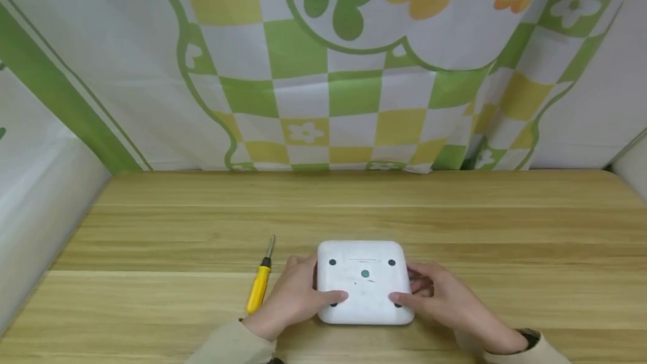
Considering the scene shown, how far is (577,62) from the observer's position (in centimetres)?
43.1

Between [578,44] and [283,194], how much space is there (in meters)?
0.488

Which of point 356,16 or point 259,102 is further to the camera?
point 259,102

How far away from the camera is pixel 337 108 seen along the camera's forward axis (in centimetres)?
44.2

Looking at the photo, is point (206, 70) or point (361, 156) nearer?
point (206, 70)

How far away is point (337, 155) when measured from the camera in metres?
0.529

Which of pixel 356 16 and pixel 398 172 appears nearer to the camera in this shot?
pixel 356 16

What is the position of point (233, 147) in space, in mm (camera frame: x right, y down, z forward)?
(-157, -66, 521)

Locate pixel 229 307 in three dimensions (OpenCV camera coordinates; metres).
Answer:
(-0.130, 0.193, 0.407)

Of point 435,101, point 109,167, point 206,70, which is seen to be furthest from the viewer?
point 109,167

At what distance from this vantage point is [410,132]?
0.484 metres

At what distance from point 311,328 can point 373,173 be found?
34.1 cm

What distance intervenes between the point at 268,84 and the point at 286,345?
374mm

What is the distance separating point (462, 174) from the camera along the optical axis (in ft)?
2.016

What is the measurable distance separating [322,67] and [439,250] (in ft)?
1.141

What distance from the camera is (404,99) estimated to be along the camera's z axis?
0.438 meters

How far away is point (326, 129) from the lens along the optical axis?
0.465 meters

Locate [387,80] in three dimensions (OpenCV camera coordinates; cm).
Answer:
(8.6, -15.2, 41.8)

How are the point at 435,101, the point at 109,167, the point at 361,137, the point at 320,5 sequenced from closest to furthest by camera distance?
the point at 320,5
the point at 435,101
the point at 361,137
the point at 109,167

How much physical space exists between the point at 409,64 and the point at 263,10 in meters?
0.193

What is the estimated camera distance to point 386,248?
0.448 meters

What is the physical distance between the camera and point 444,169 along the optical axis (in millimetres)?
627

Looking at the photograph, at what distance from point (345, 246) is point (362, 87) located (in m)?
0.253
